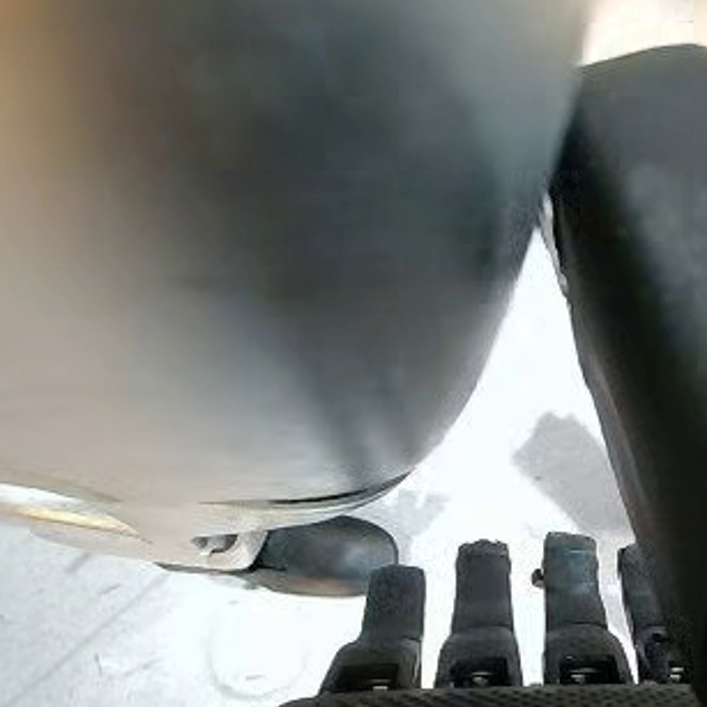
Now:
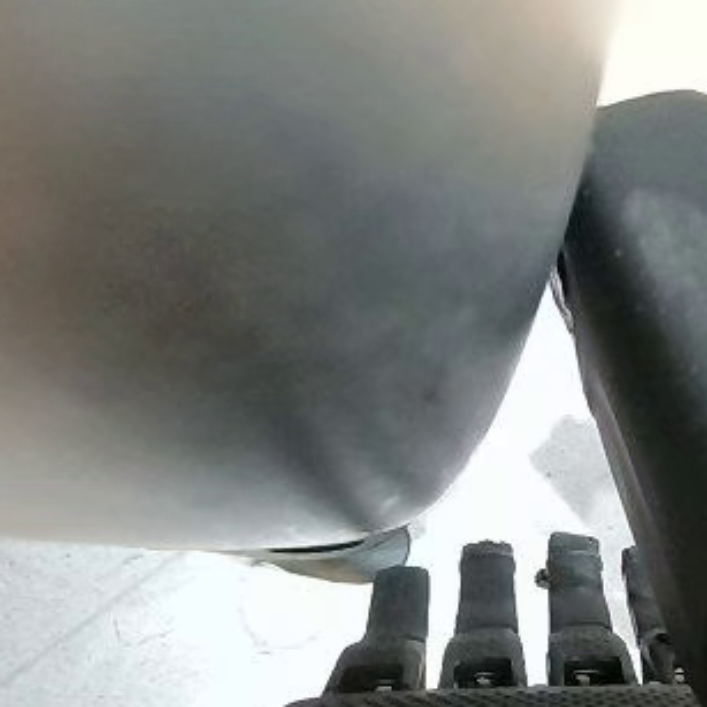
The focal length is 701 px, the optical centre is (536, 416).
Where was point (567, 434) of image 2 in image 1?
[550, 430]
